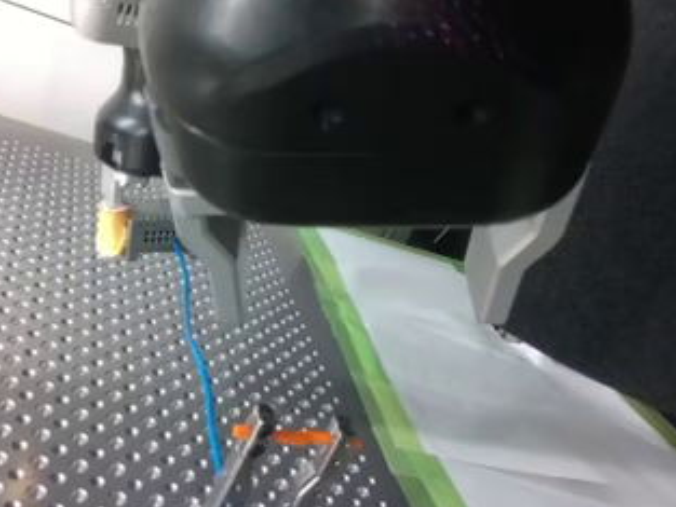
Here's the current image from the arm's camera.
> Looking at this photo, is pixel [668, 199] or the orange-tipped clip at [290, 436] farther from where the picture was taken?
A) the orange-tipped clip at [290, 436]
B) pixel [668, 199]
B)
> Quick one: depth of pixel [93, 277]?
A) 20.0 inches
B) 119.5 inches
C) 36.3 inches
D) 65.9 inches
A)
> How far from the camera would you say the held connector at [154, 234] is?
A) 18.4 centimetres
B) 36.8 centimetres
B)
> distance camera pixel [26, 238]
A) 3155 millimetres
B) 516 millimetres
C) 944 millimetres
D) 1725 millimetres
B)
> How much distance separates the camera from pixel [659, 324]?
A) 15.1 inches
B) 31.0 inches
B)
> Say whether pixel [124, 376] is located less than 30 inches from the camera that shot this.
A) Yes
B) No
A)
